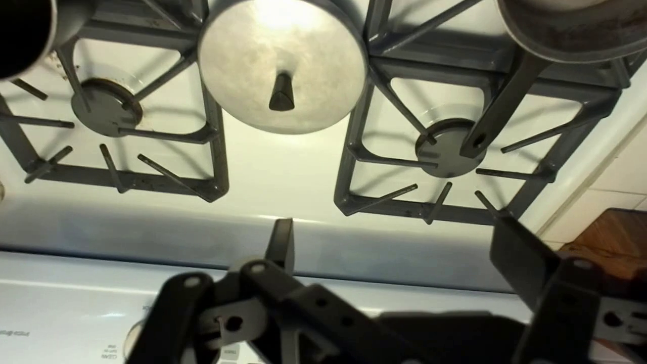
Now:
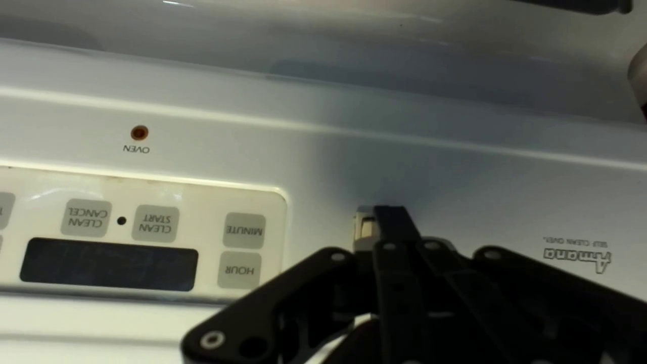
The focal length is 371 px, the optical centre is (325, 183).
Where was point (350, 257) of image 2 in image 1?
on the gripper
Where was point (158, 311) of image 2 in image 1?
out of view
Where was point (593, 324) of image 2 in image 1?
on the gripper
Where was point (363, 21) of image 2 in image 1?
[377, 231]
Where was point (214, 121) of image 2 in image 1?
hidden
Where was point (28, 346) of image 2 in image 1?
out of view
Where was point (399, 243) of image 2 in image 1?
on the gripper
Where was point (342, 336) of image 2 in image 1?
on the gripper
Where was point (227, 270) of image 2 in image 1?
out of view
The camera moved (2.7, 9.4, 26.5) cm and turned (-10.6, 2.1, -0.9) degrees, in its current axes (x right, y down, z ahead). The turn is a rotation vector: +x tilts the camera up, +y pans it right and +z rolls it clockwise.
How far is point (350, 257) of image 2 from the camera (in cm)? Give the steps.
Same point in image 1: it moves with the camera, so can't triangulate
Depth ≈ 12.0 cm
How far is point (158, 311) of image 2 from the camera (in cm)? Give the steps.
Same point in image 1: out of view, so can't triangulate
Depth ≈ 15.9 cm
